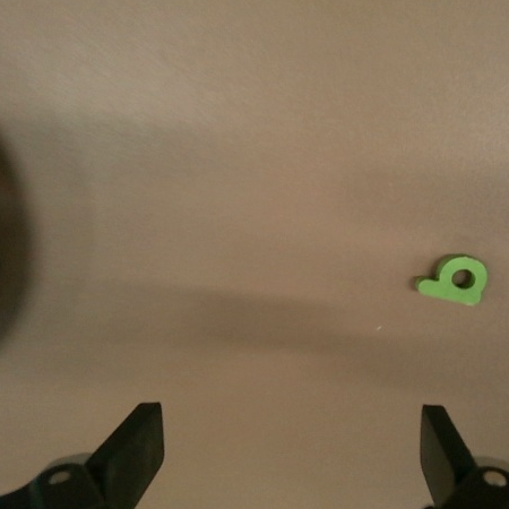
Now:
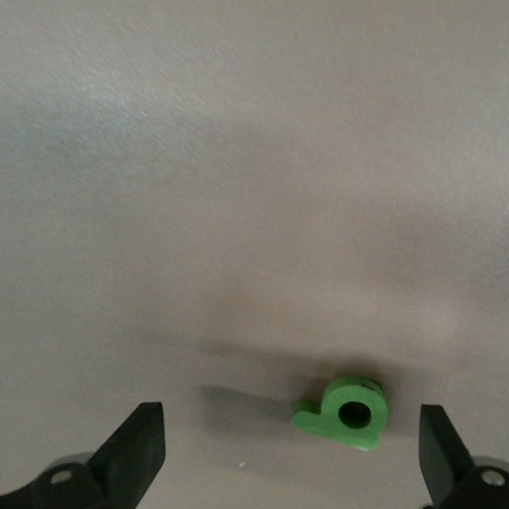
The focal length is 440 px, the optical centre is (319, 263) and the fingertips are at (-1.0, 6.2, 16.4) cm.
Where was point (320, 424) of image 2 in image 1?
[438, 288]
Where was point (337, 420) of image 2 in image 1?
[451, 283]
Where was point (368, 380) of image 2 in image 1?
[470, 255]
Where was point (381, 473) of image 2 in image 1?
[482, 323]
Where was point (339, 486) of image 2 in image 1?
[451, 336]
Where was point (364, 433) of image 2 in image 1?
[470, 292]
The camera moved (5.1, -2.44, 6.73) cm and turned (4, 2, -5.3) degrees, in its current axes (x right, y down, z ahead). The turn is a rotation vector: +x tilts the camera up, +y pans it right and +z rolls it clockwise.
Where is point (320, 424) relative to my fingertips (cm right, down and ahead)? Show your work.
Same point in image 1: (438, 288)
Lens distortion: small
Without the rotation = (438, 288) rotated by (-4, -2, 5.3) degrees = (418, 329)
Shift in x = 418 - 320 = 98 px
Pixels from centre = 418 - 319 = 99 px
Depth = (focal length * move right - pixels from centre * move ahead) / shift = (440 * 5.1 - 99 * 6.73) / 98 = (2244 - 666.27) / 98 = 1577.73 / 98 = 16.1 cm
Right of the camera = (x - centre x) * depth / focal length = (320 - 319) * 16.1 / 440 = 0.0 cm
Down from the camera = (y - centre y) * depth / focal length = (424 - 263) * 16.1 / 440 = 5.9 cm
From the fingertips = (right, down, depth) - fingertips = (0.0, 5.9, 16.1) - (-1.0, 6.2, 16.4) = (1.0, -0.3, -0.3) cm
Would the fingertips close on that exact spot? yes
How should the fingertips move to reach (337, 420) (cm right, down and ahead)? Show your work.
Same point in image 1: (451, 283)
Lens distortion: small
Without the rotation = (451, 283) rotated by (-4, -2, 5.3) degrees = (431, 325)
Shift in y = 325 - 420 = -95 px
Pixels from centre = 325 - 263 = 62 px
Depth = (focal length * move down - pixels from centre * move ahead) / shift = (440 * (-2.44) - 62 * 6.73) / (-95) = (-1073.6 - 417.26) / (-95) = -1490.86 / (-95) = 15.7 cm
Right of the camera = (x - centre x) * depth / focal length = (337 - 319) * 15.7 / 440 = 0.6 cm
Down from the camera = (y - centre y) * depth / focal length = (420 - 263) * 15.7 / 440 = 5.6 cm
From the fingertips = (right, down, depth) - fingertips = (0.6, 5.6, 15.7) - (-1.0, 6.2, 16.4) = (1.6, -0.6, -0.7) cm
Would the fingertips close on that exact spot? yes
